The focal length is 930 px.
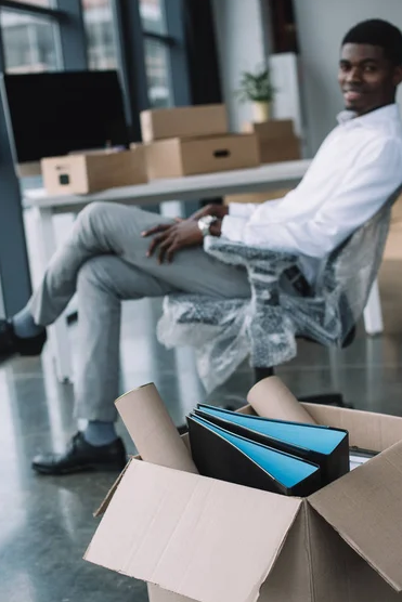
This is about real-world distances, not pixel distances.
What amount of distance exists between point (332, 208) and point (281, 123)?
2.03 m

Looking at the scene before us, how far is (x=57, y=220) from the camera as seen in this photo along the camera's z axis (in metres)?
5.74

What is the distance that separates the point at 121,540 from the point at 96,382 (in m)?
1.23

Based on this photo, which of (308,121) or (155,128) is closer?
(155,128)

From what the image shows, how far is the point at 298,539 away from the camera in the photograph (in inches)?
50.1

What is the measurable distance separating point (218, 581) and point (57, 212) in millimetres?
2517

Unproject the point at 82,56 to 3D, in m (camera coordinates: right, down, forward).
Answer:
(-0.68, -1.41, 5.40)

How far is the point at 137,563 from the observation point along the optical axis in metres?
1.34

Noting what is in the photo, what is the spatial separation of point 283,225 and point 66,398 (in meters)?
1.34

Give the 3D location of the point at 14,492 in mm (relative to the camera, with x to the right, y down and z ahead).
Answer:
(-510, 523, 2549)

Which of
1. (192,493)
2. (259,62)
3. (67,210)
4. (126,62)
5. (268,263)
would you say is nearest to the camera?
(192,493)

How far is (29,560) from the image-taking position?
2110 mm

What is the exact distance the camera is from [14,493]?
2.54 meters

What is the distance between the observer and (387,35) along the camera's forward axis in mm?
2729

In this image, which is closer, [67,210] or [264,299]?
[264,299]

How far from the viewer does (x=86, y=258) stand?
2.70m

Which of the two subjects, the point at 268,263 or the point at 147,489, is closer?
the point at 147,489

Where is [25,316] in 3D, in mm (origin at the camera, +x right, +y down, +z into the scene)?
(-547, 49, 2908)

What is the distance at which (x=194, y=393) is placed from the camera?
3386 mm

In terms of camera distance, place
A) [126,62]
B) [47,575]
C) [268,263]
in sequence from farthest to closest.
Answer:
[126,62]
[268,263]
[47,575]

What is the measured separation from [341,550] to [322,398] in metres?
1.64

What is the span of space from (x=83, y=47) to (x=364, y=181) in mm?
3292

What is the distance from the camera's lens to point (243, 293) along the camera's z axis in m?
2.62
